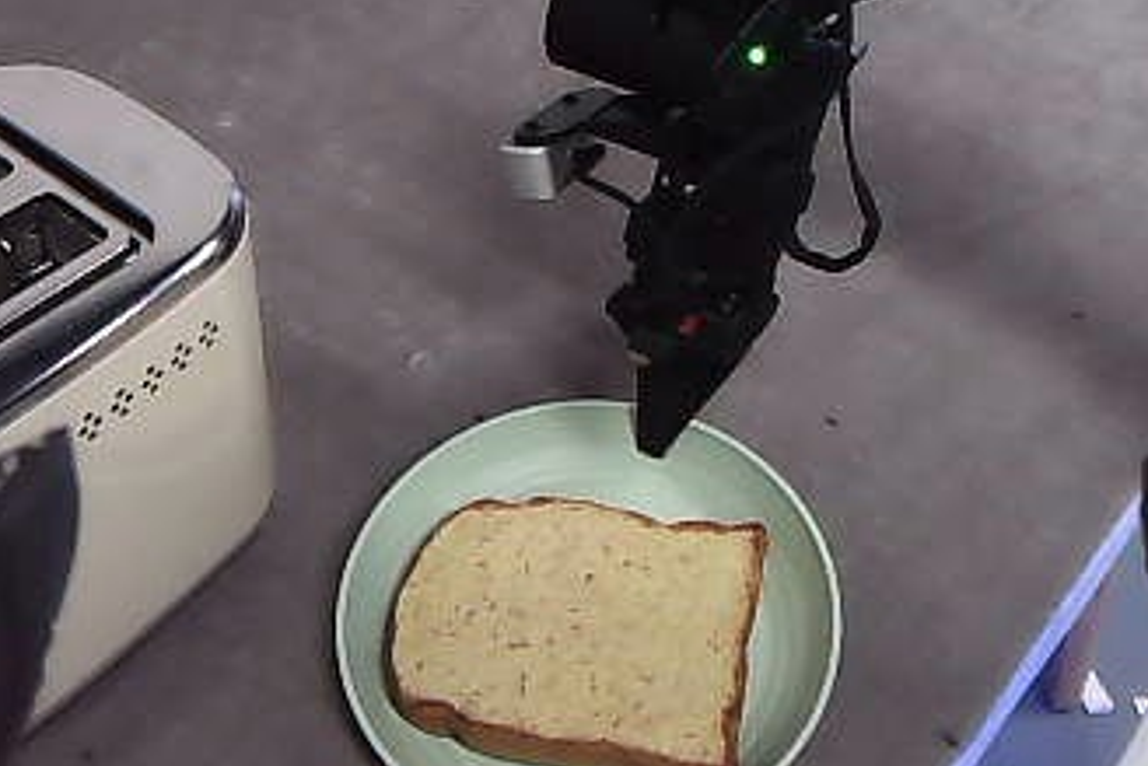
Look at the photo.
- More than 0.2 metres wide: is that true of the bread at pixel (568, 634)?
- Nope.
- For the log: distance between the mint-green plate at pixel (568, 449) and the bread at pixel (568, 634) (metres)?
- 0.101 metres.
